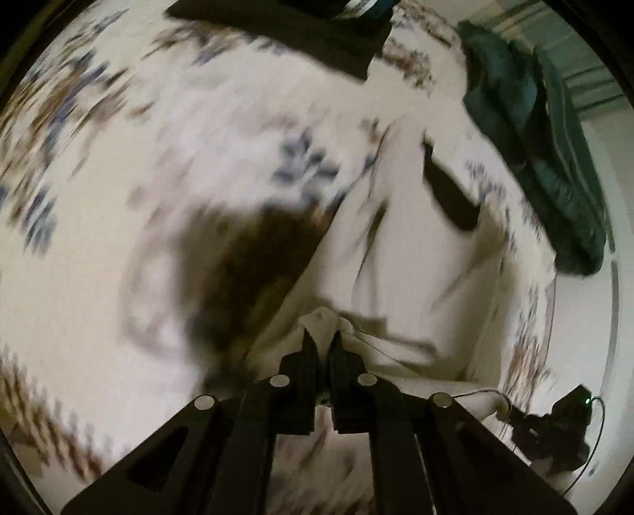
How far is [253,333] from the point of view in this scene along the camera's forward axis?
0.21 metres

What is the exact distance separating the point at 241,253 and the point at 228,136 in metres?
0.12

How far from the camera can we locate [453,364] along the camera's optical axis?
310 mm

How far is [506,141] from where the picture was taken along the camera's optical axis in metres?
0.40

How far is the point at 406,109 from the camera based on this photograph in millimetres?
318

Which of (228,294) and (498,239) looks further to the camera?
(498,239)

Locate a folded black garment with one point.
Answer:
[300, 35]

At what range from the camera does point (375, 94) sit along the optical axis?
294 millimetres

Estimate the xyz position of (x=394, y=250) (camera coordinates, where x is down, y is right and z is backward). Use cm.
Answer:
(-2.2, 9.1, -27.8)

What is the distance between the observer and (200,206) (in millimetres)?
197

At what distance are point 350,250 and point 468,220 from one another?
0.26 m

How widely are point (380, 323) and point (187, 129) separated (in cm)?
29.6

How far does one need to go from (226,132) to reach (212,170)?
1.84 inches

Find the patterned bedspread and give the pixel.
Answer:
[99, 166]

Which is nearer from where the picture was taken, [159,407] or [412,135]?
[159,407]

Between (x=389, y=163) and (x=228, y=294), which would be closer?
(x=228, y=294)

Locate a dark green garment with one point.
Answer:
[555,166]

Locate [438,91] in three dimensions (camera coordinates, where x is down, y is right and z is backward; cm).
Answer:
(-37.8, 25.8, -36.7)

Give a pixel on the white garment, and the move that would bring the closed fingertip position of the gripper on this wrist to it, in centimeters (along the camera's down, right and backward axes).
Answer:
(400, 253), offset (-5.3, 10.0, -15.2)

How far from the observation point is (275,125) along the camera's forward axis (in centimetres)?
23.0

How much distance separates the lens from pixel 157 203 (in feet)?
0.59
